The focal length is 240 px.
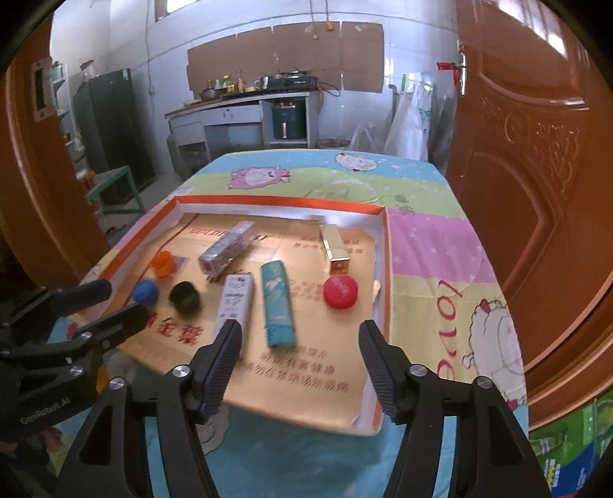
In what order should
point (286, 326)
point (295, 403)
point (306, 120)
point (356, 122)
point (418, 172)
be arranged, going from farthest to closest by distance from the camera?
point (356, 122) → point (306, 120) → point (418, 172) → point (286, 326) → point (295, 403)

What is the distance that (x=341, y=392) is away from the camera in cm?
14.5

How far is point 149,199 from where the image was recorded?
192.2 centimetres

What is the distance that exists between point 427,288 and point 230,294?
0.607 ft

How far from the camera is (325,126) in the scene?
1.740 meters

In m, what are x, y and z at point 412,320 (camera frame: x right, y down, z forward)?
(0.095, 0.050, 0.184)

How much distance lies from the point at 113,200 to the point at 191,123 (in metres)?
1.301

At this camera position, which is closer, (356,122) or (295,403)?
(295,403)

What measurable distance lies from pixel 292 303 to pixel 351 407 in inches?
3.90

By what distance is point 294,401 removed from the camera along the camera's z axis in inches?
5.60

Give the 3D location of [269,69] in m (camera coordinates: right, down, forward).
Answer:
(-0.282, -1.639, 1.507)

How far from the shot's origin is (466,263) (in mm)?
229

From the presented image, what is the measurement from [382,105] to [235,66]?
1.334 m

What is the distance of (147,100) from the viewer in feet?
5.784

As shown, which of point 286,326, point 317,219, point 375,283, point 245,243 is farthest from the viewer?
point 317,219

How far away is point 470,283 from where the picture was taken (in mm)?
208

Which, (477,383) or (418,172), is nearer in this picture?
(477,383)

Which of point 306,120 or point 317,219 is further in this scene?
point 306,120

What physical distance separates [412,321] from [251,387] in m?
0.140

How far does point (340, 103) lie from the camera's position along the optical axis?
159.2 cm

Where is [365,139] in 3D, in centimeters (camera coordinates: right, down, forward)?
(33.4, -65.2, 110.2)

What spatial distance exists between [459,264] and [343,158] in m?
0.340

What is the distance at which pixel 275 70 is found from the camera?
1504mm
